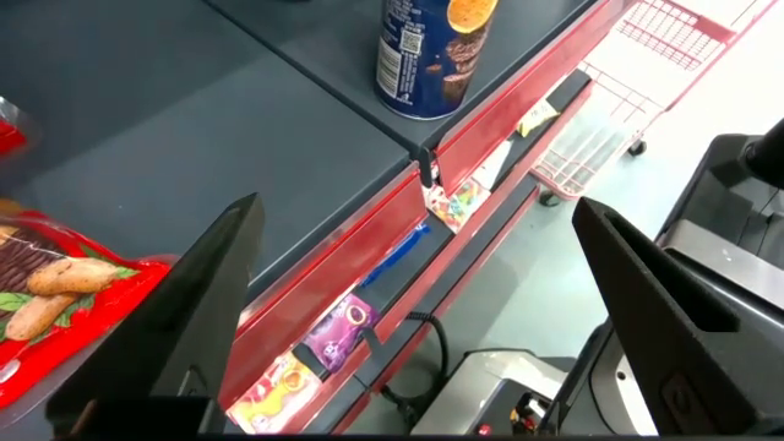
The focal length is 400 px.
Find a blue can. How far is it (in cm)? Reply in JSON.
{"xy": [434, 30], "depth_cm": 22.5}
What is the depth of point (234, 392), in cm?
20.7
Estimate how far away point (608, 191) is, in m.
1.56
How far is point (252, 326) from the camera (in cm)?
19.9
